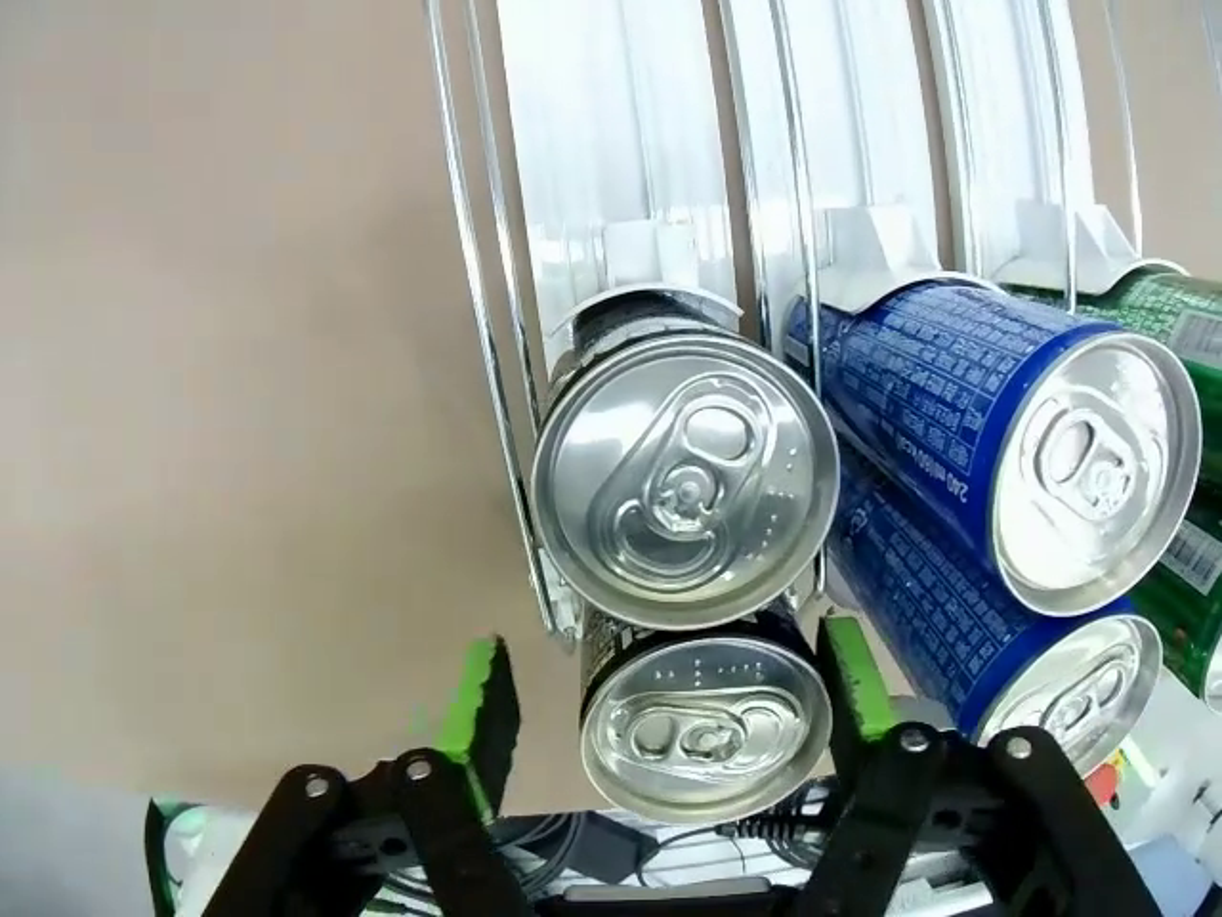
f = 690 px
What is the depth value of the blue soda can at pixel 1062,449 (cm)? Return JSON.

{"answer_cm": 10.0}

